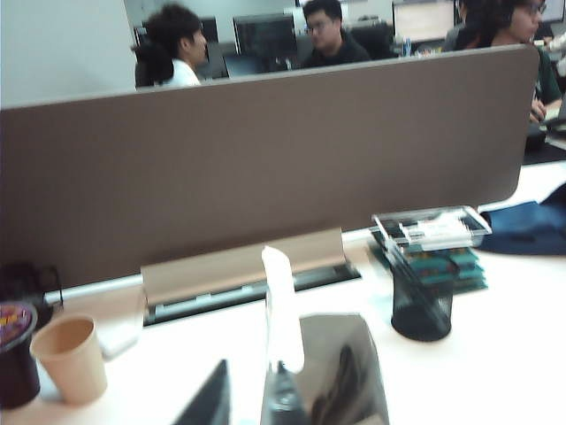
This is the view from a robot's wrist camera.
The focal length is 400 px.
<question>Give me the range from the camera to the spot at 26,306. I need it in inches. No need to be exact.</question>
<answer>about 20 in</answer>
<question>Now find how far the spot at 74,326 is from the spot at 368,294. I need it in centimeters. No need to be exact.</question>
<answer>about 43 cm</answer>
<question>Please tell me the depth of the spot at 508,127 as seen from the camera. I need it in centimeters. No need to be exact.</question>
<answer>about 79 cm</answer>
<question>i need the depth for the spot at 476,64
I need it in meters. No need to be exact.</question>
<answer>about 0.72 m</answer>
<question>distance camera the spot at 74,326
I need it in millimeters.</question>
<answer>about 513 mm</answer>
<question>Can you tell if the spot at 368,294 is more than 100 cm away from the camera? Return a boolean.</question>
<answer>false</answer>
